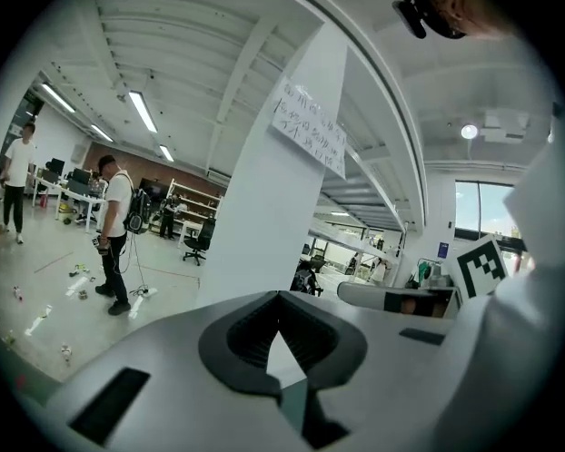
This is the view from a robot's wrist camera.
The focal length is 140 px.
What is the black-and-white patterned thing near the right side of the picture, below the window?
It is a square marker printed with a blocky black-and-white pattern.
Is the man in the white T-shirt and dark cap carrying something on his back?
Yes, a backpack.
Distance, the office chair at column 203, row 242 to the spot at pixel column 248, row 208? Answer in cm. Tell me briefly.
They're about 353.7 centimetres apart.
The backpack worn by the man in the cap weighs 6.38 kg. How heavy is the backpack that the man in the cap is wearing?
6.38 kg
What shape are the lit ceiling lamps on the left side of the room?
They are long, straight, narrow strips.
